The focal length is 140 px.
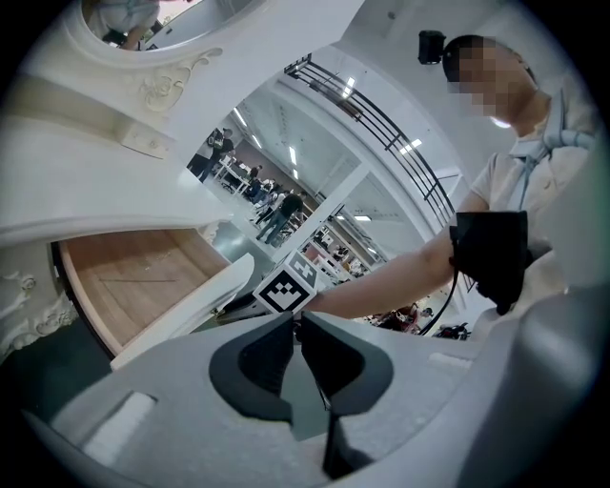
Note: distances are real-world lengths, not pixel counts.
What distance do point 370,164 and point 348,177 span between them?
0.489 m

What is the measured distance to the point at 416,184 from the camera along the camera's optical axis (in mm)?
2351

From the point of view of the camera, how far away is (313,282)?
209mm

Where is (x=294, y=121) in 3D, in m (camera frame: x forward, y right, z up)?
(2.732, -0.199, 2.772)

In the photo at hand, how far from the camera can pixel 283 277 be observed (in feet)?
0.616

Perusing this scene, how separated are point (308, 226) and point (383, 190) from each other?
5.074ft

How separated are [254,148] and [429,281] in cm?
580.0

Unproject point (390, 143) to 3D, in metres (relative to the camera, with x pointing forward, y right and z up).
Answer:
(2.213, 1.695, 1.915)

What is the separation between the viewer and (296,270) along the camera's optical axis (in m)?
0.199

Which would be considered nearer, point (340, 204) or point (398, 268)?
point (398, 268)

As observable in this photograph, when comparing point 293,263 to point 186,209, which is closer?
point 293,263

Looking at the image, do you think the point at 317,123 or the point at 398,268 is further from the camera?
the point at 317,123

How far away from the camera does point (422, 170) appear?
2.289 metres

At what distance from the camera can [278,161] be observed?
4518 mm

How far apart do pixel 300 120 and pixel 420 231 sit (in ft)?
10.878

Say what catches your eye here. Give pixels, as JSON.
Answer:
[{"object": "drawer", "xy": [143, 277]}]

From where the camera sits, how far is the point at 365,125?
2.221 m

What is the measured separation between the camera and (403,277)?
212 mm
